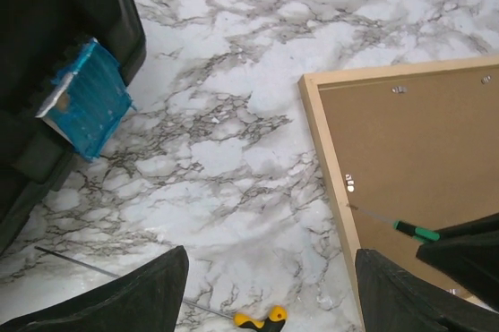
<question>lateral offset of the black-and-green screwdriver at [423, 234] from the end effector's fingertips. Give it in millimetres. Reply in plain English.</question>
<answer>Laterally, the black-and-green screwdriver at [423, 234] lies away from the gripper tips by 123 mm right.</answer>
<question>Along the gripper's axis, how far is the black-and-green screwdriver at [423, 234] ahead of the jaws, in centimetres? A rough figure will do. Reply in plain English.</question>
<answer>Looking down the gripper's axis, the fingertips are behind the black-and-green screwdriver at [423, 234] by 10 cm.</answer>
